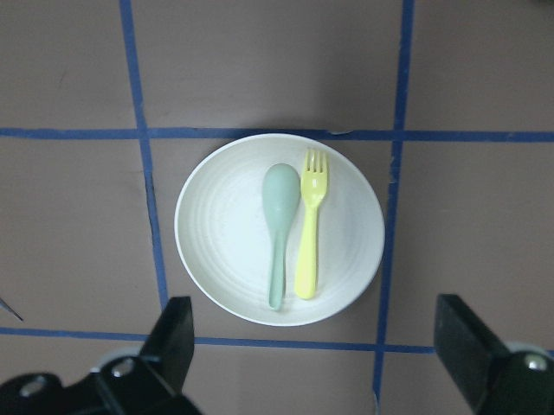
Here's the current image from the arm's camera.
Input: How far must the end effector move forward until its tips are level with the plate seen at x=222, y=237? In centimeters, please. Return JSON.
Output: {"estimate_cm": 25.4}
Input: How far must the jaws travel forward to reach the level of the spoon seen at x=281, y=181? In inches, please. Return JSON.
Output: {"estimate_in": 9.2}
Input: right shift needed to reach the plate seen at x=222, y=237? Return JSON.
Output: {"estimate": false}
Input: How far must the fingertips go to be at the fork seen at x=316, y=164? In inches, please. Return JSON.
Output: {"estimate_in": 9.1}
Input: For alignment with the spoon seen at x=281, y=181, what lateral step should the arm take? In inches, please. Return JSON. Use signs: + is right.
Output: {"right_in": -0.8}
